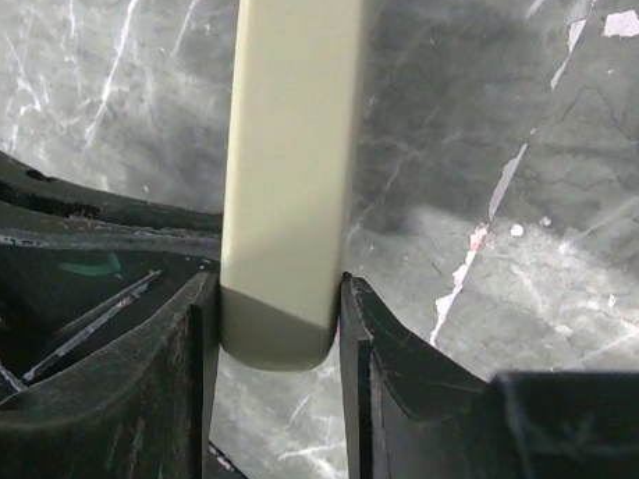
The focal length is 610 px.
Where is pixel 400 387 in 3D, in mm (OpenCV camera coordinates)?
(10, 19, 78)

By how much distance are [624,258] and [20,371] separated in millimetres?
163

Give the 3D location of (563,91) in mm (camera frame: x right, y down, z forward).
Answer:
(62, -38, 154)

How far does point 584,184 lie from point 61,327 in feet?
0.493

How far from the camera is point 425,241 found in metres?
0.195

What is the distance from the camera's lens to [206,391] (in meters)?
0.131

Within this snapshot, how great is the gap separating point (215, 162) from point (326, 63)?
12.9 cm

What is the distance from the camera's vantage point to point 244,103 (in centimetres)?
12.7

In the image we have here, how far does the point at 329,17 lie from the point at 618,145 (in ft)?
0.265

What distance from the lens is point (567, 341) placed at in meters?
0.176

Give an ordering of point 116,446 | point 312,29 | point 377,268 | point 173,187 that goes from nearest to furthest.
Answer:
point 116,446 < point 312,29 < point 377,268 < point 173,187

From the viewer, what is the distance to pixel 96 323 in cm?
17.2

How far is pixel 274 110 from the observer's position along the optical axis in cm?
12.7

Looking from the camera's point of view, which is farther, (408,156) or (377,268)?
(377,268)

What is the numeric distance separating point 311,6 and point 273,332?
71mm

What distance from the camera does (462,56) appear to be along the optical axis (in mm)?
167

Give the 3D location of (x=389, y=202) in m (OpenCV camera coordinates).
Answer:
(0.023, -0.012, 0.199)

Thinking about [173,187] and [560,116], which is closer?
[560,116]

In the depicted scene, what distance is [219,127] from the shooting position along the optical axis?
0.776 ft

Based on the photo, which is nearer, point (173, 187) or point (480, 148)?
point (480, 148)

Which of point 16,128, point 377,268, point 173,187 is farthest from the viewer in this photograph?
point 16,128

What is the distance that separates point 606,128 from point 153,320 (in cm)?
11.7

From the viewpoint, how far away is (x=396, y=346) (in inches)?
3.82
